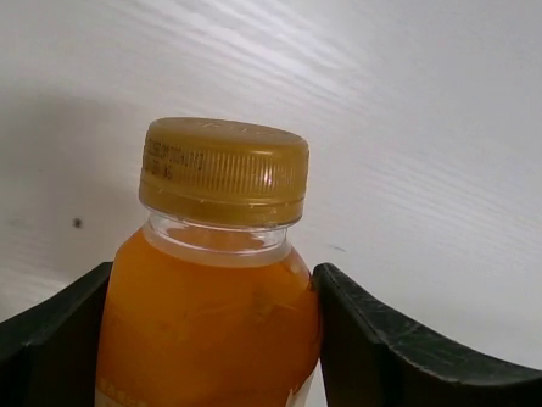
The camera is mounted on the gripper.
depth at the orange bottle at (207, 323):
10.3 centimeters
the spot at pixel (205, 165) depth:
10.3 centimeters
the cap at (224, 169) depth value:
10.3 centimeters
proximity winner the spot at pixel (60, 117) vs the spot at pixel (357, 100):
The spot at pixel (60, 117)
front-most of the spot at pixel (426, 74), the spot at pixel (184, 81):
The spot at pixel (184, 81)
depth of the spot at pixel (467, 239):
28.7 centimeters
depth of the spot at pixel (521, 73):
25.8 centimeters
